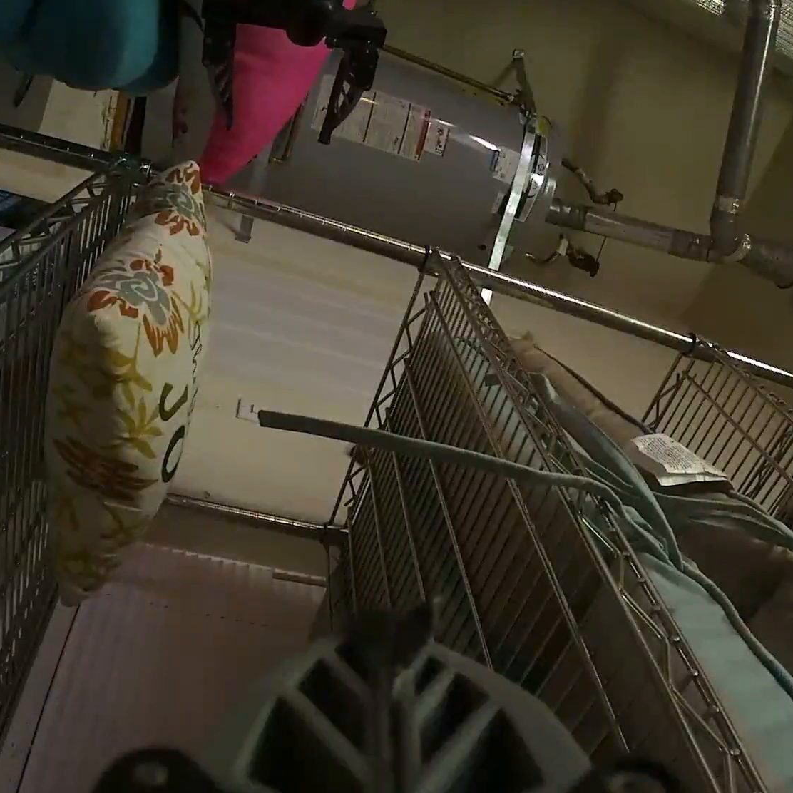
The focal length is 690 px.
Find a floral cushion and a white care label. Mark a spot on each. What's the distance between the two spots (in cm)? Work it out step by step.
Floral cushion: at (133, 331), depth ≈ 47.8 cm
White care label: at (659, 454), depth ≈ 51.8 cm
Difference across the image ≈ 39.4 cm
Depth difference = 51.8 - 47.8 = 4.0 cm
Total distance = √(difference across the image² + depth difference²) = √(39.4² + 4.0²) = 39.6 cm
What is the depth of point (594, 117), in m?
2.74
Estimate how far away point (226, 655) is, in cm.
97.0
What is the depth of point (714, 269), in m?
3.14
